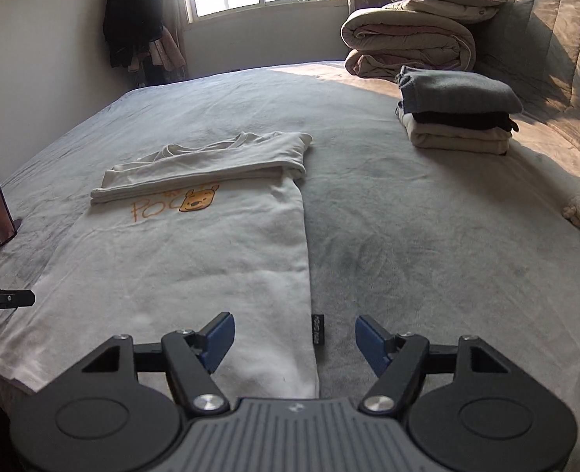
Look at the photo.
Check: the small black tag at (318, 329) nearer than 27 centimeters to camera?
yes
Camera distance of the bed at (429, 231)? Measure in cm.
26.5
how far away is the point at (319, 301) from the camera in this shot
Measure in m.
0.221
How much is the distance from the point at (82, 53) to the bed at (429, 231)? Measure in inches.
106.2
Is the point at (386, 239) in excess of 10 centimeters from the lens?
yes
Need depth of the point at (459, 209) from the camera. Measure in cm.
28.9
